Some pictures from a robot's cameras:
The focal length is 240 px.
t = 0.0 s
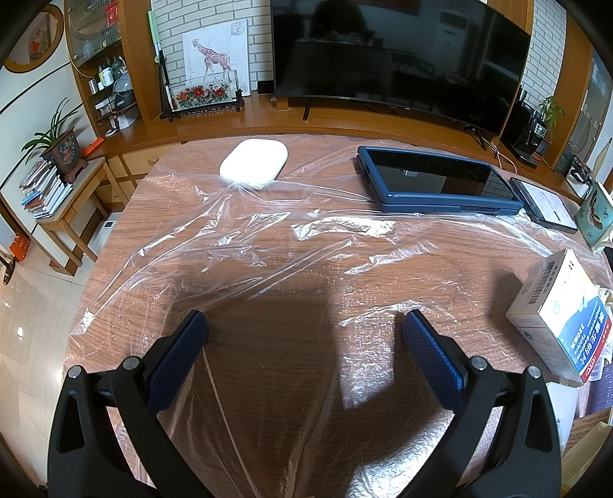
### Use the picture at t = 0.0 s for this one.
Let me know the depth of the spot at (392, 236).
14.2 cm

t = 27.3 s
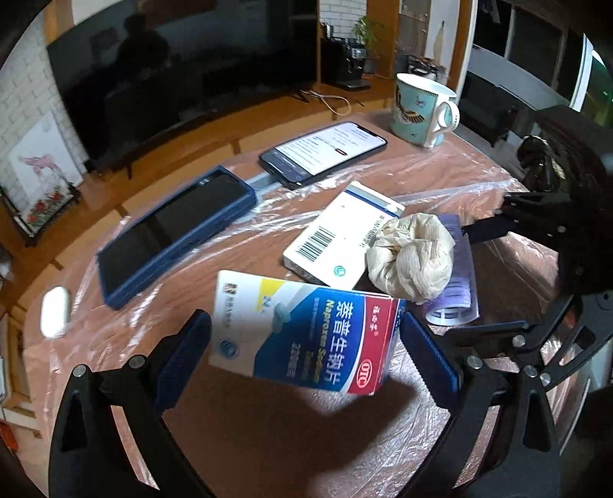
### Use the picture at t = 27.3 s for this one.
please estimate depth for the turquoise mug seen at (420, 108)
22.5 cm

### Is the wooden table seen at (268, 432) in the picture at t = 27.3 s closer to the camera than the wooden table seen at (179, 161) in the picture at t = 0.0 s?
Yes

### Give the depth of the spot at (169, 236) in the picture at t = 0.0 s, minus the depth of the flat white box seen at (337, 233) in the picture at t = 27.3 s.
-2.6 cm

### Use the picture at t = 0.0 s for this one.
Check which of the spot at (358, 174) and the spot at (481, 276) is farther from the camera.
The spot at (358, 174)

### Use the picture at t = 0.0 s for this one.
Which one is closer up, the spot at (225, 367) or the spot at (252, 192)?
The spot at (225, 367)

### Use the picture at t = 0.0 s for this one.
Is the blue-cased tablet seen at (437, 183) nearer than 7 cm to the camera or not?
No

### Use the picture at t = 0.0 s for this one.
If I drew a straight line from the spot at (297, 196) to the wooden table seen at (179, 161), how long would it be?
12.7 cm

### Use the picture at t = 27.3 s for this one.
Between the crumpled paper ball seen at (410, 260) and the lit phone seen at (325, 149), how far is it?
17.6 cm

